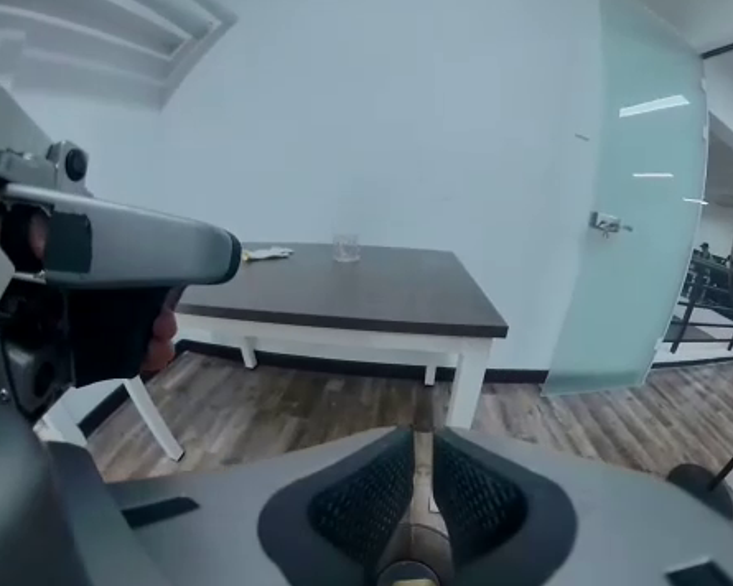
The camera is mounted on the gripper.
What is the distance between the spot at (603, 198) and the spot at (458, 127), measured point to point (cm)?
Estimated: 88.8 centimetres.

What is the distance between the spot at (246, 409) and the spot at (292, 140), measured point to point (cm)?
Estimated: 144.4 centimetres.

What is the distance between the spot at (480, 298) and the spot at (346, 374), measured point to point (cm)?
Estimated: 119.6 centimetres.

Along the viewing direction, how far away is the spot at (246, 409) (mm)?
1286 millimetres from the camera.

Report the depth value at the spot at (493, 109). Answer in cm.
That's 96.9 centimetres.

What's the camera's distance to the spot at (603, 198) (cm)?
Depth: 93.7 centimetres.

